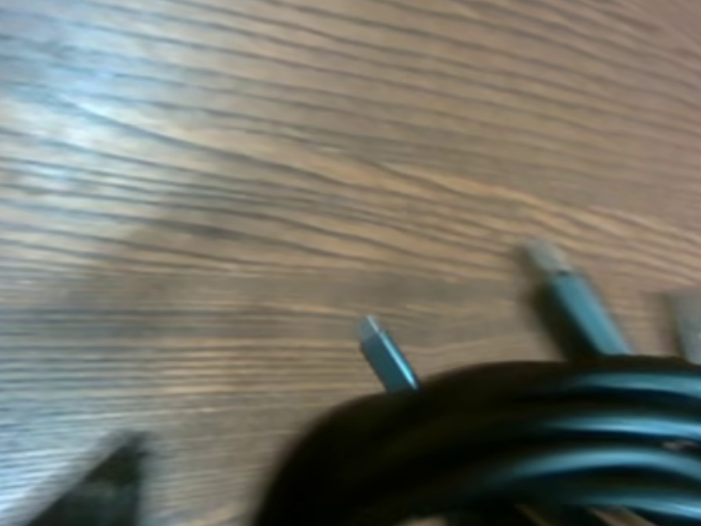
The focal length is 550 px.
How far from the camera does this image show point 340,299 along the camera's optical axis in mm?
260

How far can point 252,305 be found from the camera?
23.2 centimetres

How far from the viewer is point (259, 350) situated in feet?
0.783

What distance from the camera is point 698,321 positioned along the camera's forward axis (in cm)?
50.4

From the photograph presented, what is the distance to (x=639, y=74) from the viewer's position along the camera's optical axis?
371 millimetres

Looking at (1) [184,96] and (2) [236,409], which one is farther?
(2) [236,409]

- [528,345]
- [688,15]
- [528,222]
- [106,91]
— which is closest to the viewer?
[106,91]

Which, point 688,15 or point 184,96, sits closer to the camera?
point 184,96

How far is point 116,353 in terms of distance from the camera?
20.1cm

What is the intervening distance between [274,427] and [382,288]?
85 mm

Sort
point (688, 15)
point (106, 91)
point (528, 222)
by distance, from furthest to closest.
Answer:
point (688, 15), point (528, 222), point (106, 91)

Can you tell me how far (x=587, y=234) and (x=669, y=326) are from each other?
0.165 m

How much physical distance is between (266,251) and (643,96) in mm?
292

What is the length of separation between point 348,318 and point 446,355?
0.252 feet

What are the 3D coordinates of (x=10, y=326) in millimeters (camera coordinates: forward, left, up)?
(176, 116, -22)

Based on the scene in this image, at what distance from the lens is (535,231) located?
338 millimetres

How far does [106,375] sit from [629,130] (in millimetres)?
354

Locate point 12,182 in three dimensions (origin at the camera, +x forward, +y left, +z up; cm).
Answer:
(16.9, 11.0, 2.6)

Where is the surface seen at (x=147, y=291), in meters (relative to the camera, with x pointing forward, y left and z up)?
(0.203, 0.078, -0.011)

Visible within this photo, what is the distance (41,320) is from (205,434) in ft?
0.283

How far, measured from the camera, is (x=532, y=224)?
0.335m

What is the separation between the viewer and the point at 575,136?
34.4 cm

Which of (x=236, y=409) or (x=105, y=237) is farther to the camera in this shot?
(x=236, y=409)
